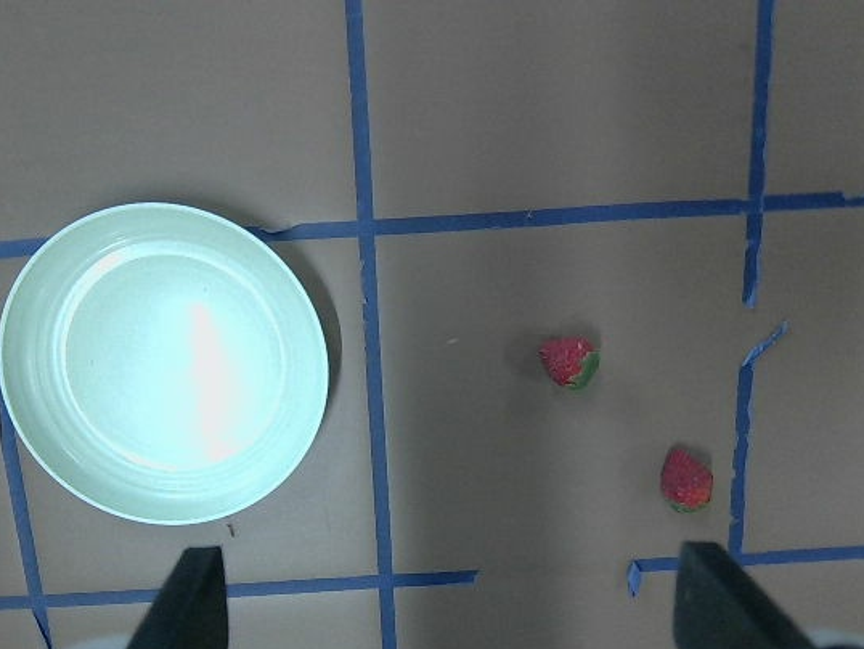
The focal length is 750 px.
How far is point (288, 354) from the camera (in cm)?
46.4
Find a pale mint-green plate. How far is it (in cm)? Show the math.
Position in the image: (163, 362)
Endpoints: (162, 204), (162, 522)
Apparent span = 522 - 204 = 318 px
Physical span ~ 19.8 cm
Depth = focal length * physical span / apparent span = 750 * 19.8 / 318 = 46.7 cm
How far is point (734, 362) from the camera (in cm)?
48.2
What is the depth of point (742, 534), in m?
0.509
